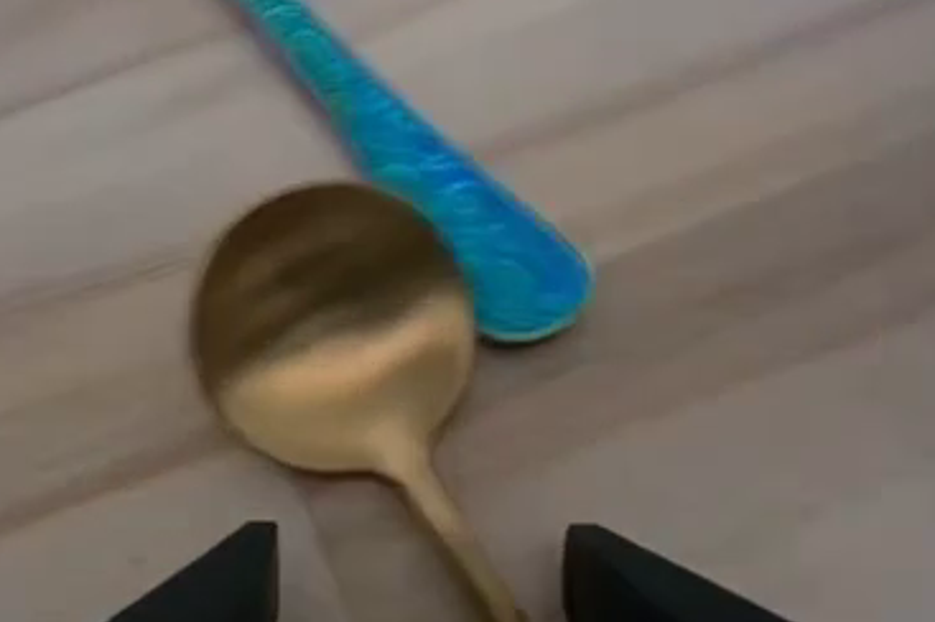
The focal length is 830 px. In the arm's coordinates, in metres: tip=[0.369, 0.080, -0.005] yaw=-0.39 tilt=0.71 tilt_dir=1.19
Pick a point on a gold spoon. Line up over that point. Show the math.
Gold spoon: pixel (332, 327)
Where the gripper would land: (433, 566)
Gap right in the image: about -0.013 m
Gap up in the image: about 0.031 m
Image right, in the arm's axes = (cos(yaw), sin(yaw)) = (cos(-0.39), sin(-0.39)) = (0.925, -0.380)
Image up, in the arm's axes = (-sin(yaw), cos(yaw)) = (0.380, 0.925)
Move = gap right * image right + gap up * image up = -0.013 * (0.925, -0.380) + 0.031 * (0.380, 0.925) = (0.000, 0.034) m
New position = tip + move = (0.369, 0.080) + (0.000, 0.034) = (0.369, 0.114) m
Length of the move = sqrt(0.000^2 + 0.034^2) = 0.034 m
Lined up before the move (within 0.02 m)? 0.034 >= 0.02, so no
